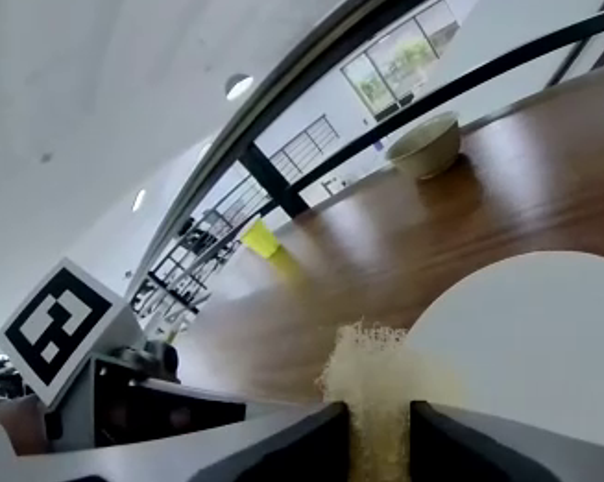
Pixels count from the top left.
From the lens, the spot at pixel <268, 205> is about 901 mm away.
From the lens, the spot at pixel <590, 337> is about 81 mm away.
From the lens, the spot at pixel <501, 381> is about 104 mm away.
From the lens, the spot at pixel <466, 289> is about 164 mm away.
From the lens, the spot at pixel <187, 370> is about 483 mm away.
